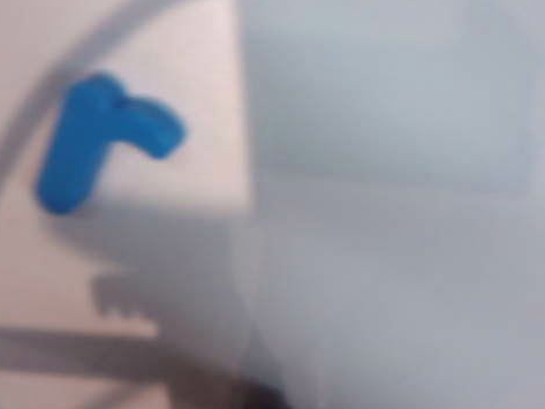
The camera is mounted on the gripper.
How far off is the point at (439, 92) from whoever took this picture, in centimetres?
About 7.4cm from the camera.
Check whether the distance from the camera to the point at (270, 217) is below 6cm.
no
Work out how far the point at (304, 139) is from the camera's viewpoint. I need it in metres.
0.080m from the camera.
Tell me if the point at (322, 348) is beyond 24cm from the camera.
no
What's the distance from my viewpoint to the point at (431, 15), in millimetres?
About 69mm from the camera.
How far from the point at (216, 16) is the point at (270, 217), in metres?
Approximately 0.031m.
